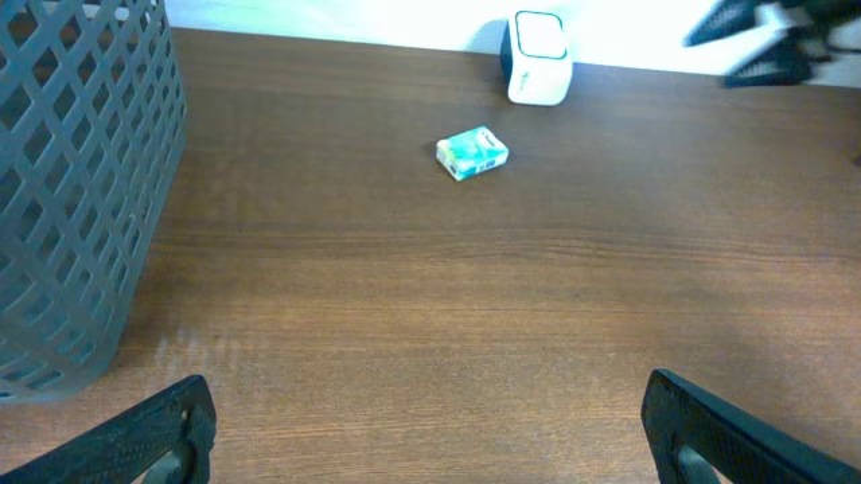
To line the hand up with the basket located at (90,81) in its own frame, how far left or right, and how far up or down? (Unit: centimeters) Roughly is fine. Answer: Left by 22cm, then up by 4cm.
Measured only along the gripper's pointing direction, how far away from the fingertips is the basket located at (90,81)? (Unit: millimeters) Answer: About 224mm.
